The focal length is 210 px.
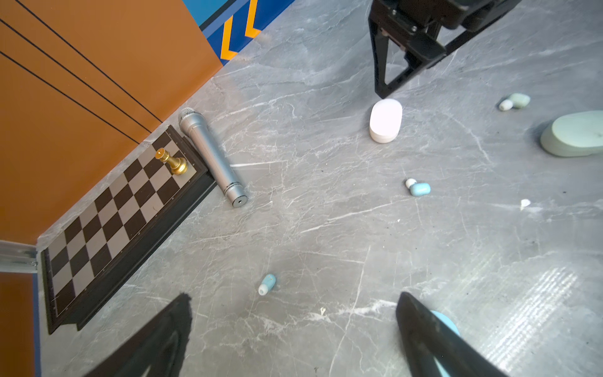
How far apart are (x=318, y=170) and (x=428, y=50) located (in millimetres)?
188

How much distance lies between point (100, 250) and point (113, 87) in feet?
0.987

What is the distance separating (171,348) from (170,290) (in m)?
0.289

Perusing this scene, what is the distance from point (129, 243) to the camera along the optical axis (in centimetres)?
32.8

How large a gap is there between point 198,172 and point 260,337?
24.1 cm

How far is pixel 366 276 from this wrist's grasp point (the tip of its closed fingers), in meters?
0.183

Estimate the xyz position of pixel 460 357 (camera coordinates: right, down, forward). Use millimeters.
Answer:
(48, 46, 60)

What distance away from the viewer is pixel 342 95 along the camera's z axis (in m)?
0.365

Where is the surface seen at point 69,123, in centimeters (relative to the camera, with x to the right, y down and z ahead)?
(-44.1, -11.2, 41.4)

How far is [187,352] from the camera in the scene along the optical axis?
10.84 inches

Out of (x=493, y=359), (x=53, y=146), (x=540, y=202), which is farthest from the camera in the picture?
(x=53, y=146)

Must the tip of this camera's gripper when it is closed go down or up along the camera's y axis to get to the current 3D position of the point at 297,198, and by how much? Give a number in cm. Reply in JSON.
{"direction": "up", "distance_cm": 3.1}

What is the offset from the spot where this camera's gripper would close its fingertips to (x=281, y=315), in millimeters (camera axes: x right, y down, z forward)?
(-14, 99, 165)

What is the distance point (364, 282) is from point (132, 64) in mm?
556

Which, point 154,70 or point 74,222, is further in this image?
point 154,70

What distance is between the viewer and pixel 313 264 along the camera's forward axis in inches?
10.65

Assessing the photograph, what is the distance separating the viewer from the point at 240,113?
0.426m

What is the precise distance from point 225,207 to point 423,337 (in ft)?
1.028

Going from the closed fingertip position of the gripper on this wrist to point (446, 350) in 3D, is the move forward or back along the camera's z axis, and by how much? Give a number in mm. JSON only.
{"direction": "back", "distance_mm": 30}

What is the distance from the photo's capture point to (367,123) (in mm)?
328

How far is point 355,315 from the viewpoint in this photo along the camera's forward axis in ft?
0.774

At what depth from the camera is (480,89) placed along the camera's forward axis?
11.61 inches

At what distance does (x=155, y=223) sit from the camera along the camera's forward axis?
1.089 feet

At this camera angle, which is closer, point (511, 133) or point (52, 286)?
point (511, 133)

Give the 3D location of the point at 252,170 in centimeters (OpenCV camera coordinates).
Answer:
(-7.1, -2.2, 36.0)

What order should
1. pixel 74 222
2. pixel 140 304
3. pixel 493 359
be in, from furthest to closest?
pixel 74 222, pixel 140 304, pixel 493 359

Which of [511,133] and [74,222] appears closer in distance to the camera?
[511,133]
